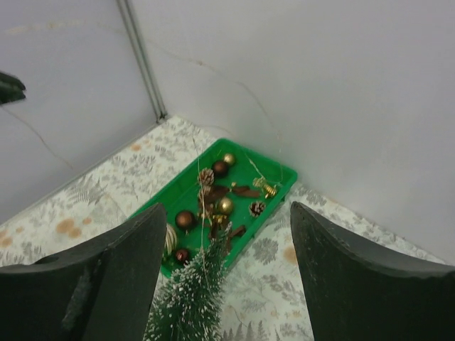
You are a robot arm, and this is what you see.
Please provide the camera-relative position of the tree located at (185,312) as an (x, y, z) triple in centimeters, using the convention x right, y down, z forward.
(-3.4, 10.5, 20.9)

